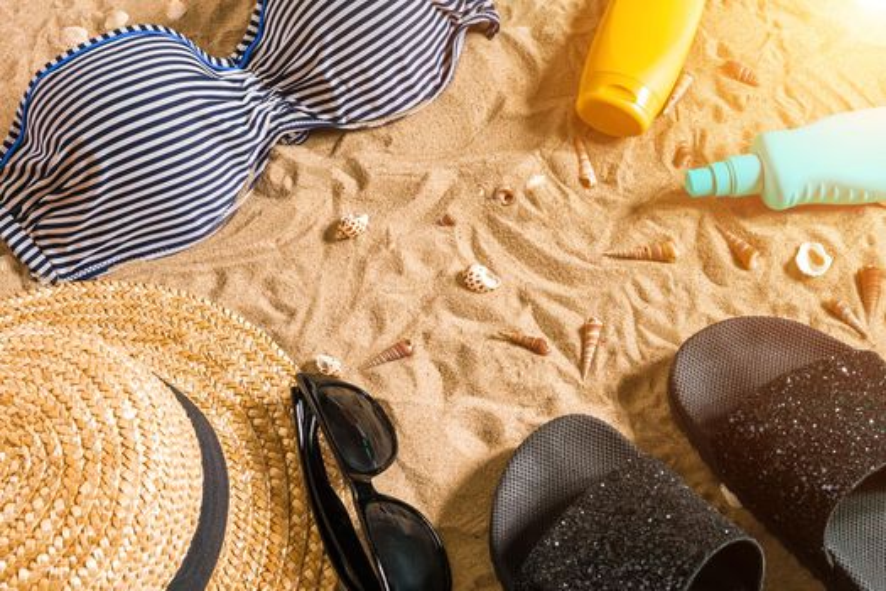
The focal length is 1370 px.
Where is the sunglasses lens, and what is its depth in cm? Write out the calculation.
Location: (356, 429)
Edge pixels: (329, 387), (380, 468)
Size in pixels = √((380 − 329)² + (468 − 387)²) = 96 px
Physical size ≈ 4.8 cm
Distance = focal length × physical size / size in pixels = 1370 × 4.8 / 96 = 68.5 cm
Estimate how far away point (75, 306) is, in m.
0.702
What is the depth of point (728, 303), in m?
0.770
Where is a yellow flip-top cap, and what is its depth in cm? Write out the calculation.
Location: (616, 103)
Edge pixels: (579, 93), (655, 115)
Size in pixels = √((655 − 579)² + (115 − 93)²) = 79 px
Physical size ≈ 4.7 cm
Distance = focal length × physical size / size in pixels = 1370 × 4.7 / 79 = 81.5 cm
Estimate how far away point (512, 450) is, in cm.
73.0
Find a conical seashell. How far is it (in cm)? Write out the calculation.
Location: (648, 252)
Edge pixels: (606, 255), (675, 250)
Size in pixels = √((675 − 606)² + (255 − 250)²) = 69 px
Physical size ≈ 4.0 cm
Distance = focal length × physical size / size in pixels = 1370 × 4.0 / 69 = 79.4 cm
